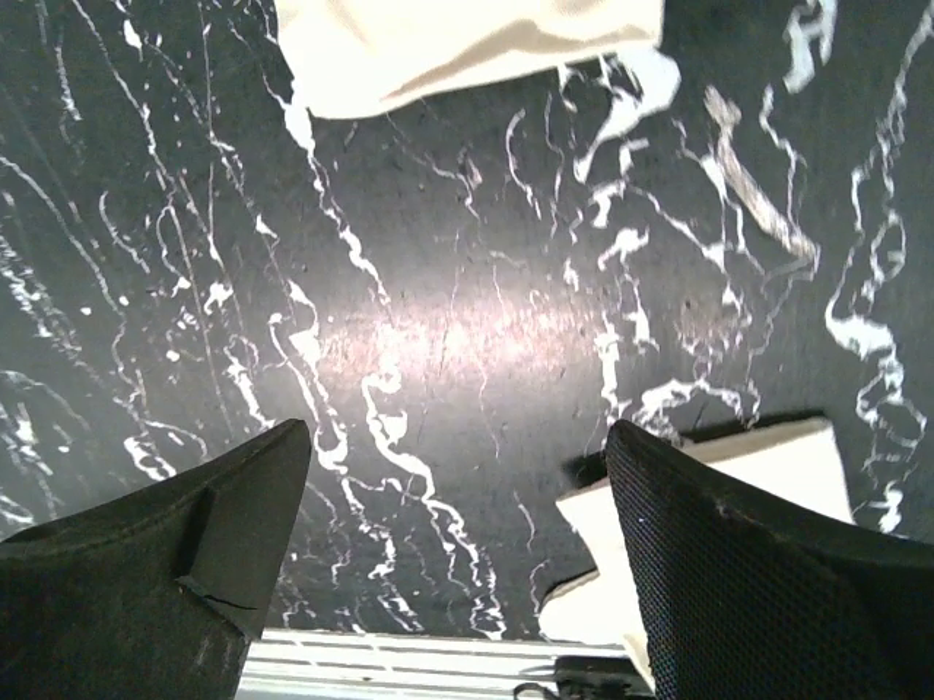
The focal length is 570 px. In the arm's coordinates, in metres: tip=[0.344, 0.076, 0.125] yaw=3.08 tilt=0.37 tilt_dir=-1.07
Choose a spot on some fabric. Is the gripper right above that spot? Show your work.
Fabric: at (361, 57)
Where the gripper would land: (514, 268)
Error right in the image ≈ -0.054 m
Error up in the image ≈ 0.079 m
Image right, in the arm's axes = (cos(yaw), sin(yaw)) = (cos(3.08), sin(3.08)) = (-0.998, 0.062)
Image up, in the arm's axes = (-sin(yaw), cos(yaw)) = (-0.062, -0.998)
Move = error right × image right + error up × image up = -0.054 × (-0.998, 0.062) + 0.079 × (-0.062, -0.998) = (0.049, -0.082) m
Target = tip + move = (0.344, 0.076) + (0.049, -0.082) = (0.393, -0.006) m
Length of the move = √(0.049² + (-0.082)²) = 0.096 m
Lined up (within 0.02 m)? 0.096 ≥ 0.02, so no
